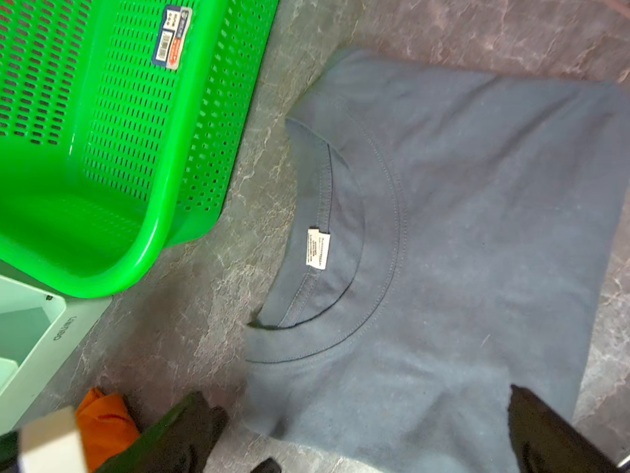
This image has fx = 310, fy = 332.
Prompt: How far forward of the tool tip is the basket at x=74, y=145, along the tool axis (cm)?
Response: 27.1

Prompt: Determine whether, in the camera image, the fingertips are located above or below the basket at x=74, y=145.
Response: below

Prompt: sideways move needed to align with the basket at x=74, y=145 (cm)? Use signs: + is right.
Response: -30.0

